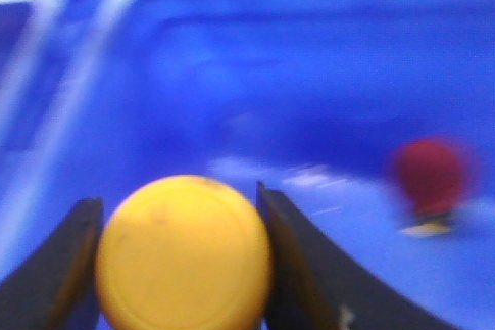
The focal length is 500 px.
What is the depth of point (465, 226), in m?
0.27
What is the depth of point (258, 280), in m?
0.09
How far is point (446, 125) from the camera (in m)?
0.27
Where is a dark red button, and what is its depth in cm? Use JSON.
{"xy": [428, 174], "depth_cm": 28.1}
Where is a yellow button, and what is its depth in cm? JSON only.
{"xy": [183, 262], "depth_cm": 9.2}
